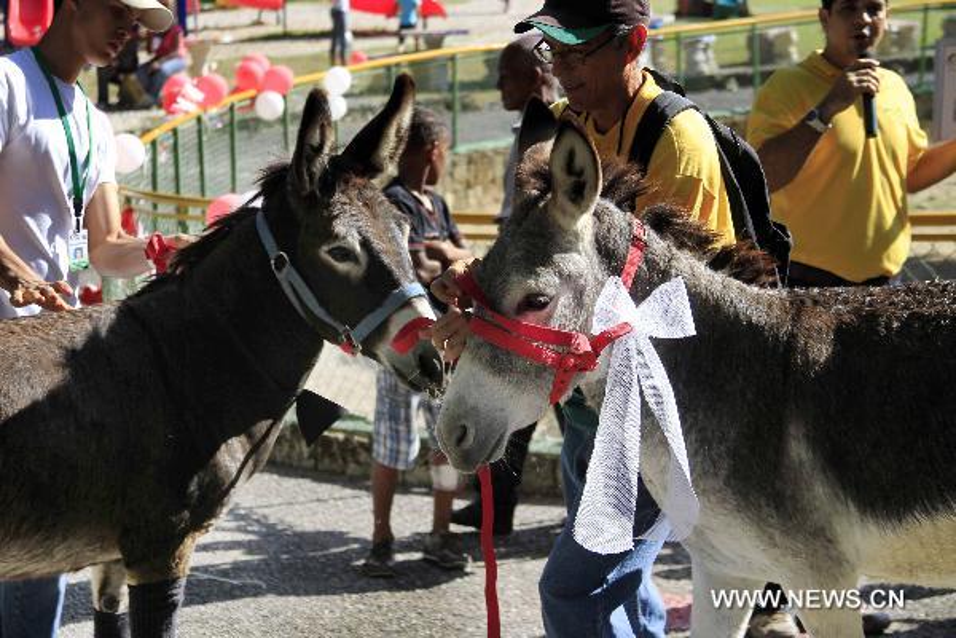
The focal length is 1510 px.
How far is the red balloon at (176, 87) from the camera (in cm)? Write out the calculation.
Endpoints: (184, 72), (161, 101)
Physical size ≈ 36.2 cm
Apparent size = √((184 − 161)² + (101 − 72)²) = 37 px
Depth = focal length × physical size ÷ apparent size = 1510 × 36.2 ÷ 37 = 1477.4 cm
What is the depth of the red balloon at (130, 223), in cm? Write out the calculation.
Endpoints: (128, 206), (131, 235)
Physical size ≈ 18.2 cm
Apparent size = √((131 − 128)² + (235 − 206)²) = 29 px
Depth = focal length × physical size ÷ apparent size = 1510 × 18.2 ÷ 29 = 947.7 cm
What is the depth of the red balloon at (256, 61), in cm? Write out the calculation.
Endpoints: (244, 55), (269, 67)
Physical size ≈ 31.0 cm
Apparent size = √((269 − 244)² + (67 − 55)²) = 28 px
Depth = focal length × physical size ÷ apparent size = 1510 × 31.0 ÷ 28 = 1671.8 cm
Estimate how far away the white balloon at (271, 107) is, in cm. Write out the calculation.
Endpoints: (254, 105), (285, 105)
Physical size ≈ 27.2 cm
Apparent size = 285 − 254 = 31 px
Depth = focal length × physical size ÷ apparent size = 1510 × 27.2 ÷ 31 = 1324.9 cm
